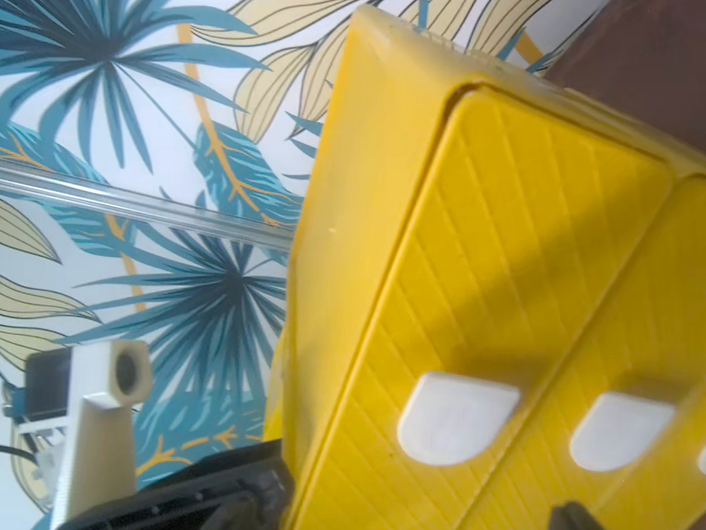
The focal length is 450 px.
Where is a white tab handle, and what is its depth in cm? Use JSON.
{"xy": [455, 420], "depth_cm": 14.8}
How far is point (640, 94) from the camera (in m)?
0.350
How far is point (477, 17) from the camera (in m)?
0.465
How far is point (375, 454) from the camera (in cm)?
16.2
